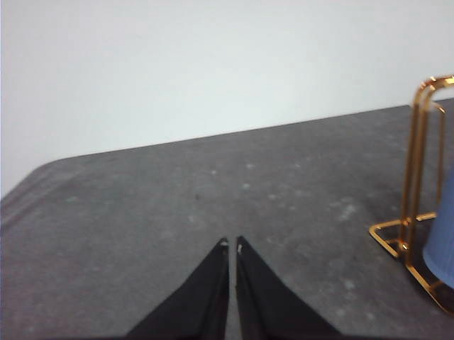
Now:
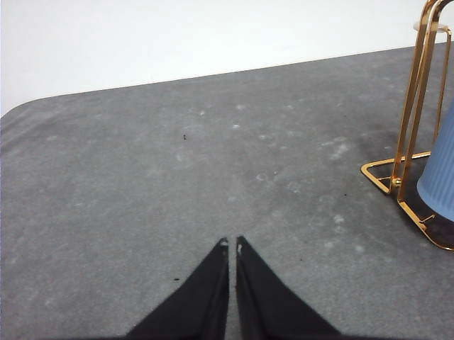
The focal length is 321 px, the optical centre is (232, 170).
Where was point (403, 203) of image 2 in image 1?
[412, 268]
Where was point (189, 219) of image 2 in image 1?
hidden
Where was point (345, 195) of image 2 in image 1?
[355, 258]
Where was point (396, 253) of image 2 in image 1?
[408, 322]
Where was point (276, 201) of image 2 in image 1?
[287, 265]
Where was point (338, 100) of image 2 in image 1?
[343, 159]
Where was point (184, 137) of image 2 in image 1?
[197, 198]
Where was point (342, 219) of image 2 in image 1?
[353, 285]
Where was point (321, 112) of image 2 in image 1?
[328, 172]
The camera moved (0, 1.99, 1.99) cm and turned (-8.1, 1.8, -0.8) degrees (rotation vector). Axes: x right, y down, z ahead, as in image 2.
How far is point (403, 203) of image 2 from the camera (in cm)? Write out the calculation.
Same point in image 1: (412, 268)
Lens distortion: small
Corrected for the turn = (412, 268) rotated by (8.1, -1.8, 0.8) degrees = (392, 221)
Parallax in y = 221 - 203 = 18 px
Pixels from centre = 221 - 170 = 51 px
Depth = (focal length * move down - pixels from centre * move ahead) / parallax = (321 * 1.99 - 51 * 1.99) / 18 = (638.79 - 101.49) / 18 = 537.3 / 18 = 29.8 cm
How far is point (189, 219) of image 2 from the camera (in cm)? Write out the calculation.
Same point in image 1: hidden, so can't triangulate
Depth by eye ~ 31.9 cm
